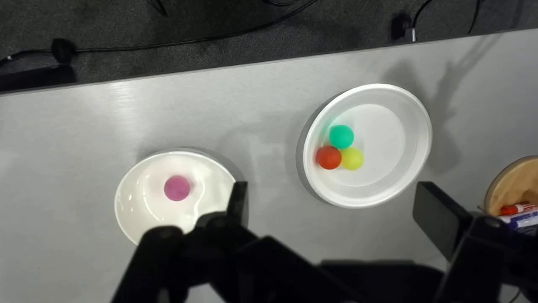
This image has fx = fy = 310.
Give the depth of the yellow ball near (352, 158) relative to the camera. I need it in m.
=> Looks like 0.508 m.
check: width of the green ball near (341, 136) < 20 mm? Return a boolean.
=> False
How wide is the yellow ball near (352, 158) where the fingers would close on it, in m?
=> About 0.034 m.
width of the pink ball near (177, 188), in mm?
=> Close to 40 mm.
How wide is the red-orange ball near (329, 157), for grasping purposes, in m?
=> It's about 0.042 m across.
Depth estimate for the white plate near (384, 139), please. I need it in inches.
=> The white plate near (384, 139) sits about 21.1 in away.
